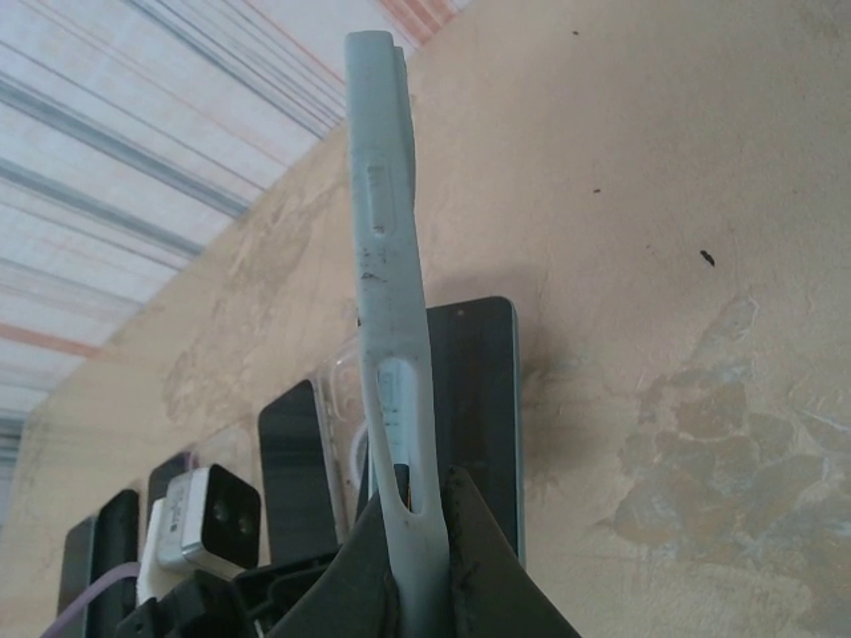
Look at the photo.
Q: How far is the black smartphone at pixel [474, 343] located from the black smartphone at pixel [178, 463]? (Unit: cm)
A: 34.0 cm.
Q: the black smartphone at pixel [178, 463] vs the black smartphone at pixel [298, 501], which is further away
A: The black smartphone at pixel [178, 463].
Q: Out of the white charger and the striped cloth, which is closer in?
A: The white charger.
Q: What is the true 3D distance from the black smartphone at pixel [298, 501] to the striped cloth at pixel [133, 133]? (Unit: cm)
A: 34.1 cm.
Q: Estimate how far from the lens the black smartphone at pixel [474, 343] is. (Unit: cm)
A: 26.1 cm.
